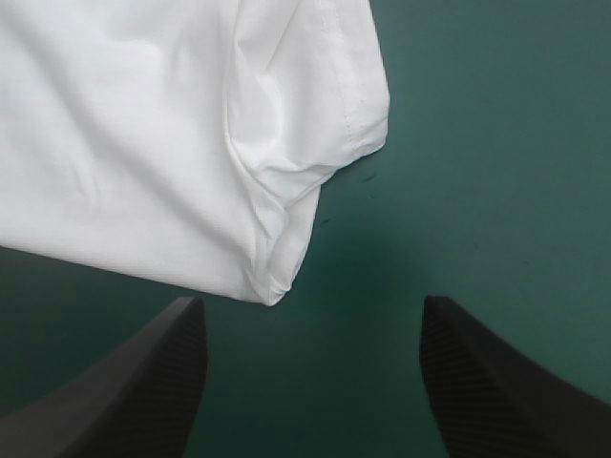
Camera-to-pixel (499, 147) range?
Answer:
Around 24.0 centimetres
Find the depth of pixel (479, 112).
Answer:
Around 24.0 centimetres
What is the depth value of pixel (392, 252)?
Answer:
Around 24.5 centimetres
